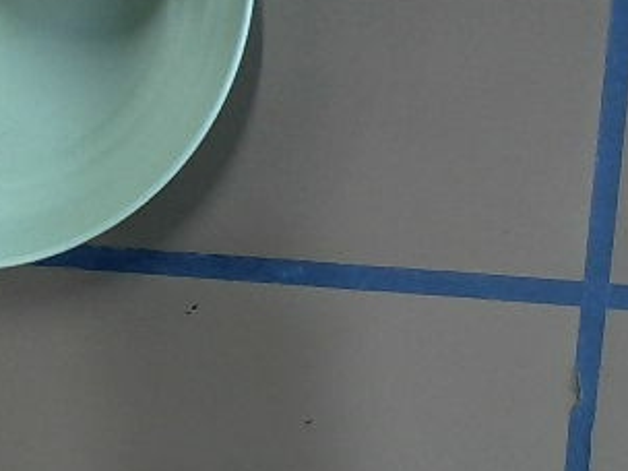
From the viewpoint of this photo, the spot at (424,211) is 37.8cm away.
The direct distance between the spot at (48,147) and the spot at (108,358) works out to 8.7cm.
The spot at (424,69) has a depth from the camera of 37.7cm.
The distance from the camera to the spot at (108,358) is 39.3cm.
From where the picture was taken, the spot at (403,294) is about 38.0cm away.
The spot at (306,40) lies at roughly 38.2cm from the camera.
